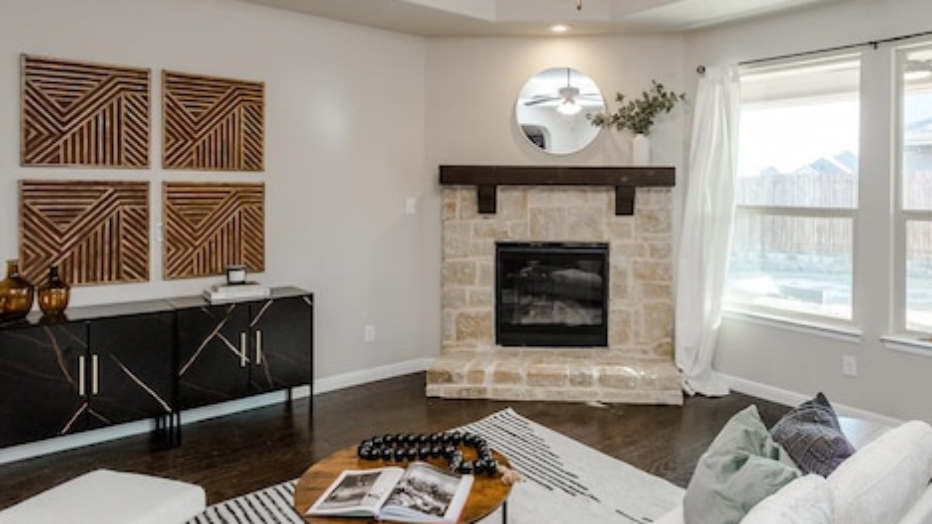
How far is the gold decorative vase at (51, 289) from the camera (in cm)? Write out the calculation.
Endpoints: (54, 265), (54, 320)
True span ≈ 27.4 cm
Span in the image = 320 - 265 = 55 px
Focal length ≈ 640 px
Depth = focal length · true span / span in the image = 640 · 27.4 / 55 = 318.8 cm
